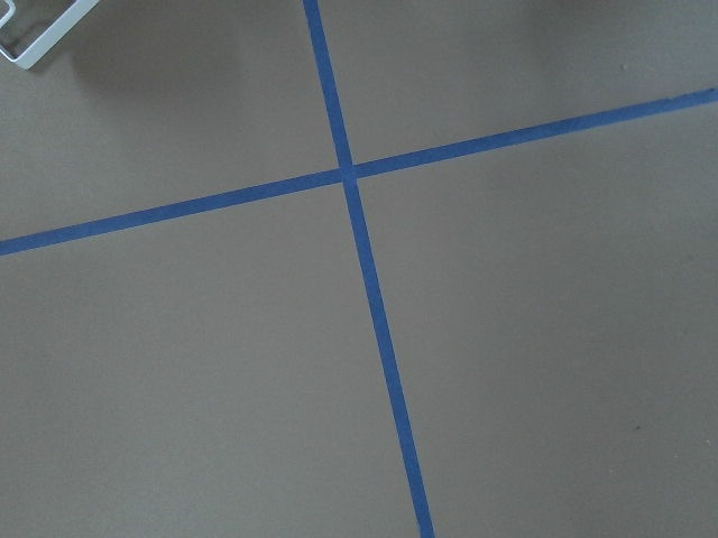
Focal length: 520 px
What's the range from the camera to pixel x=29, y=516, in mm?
Around 360 millimetres
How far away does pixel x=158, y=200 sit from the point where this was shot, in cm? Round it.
Around 36 centimetres
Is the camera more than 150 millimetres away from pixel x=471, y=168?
Yes
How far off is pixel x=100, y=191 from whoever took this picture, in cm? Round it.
Around 36 centimetres
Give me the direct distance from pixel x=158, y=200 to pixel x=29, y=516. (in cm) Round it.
Around 24 centimetres
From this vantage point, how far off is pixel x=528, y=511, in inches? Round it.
Around 14 inches
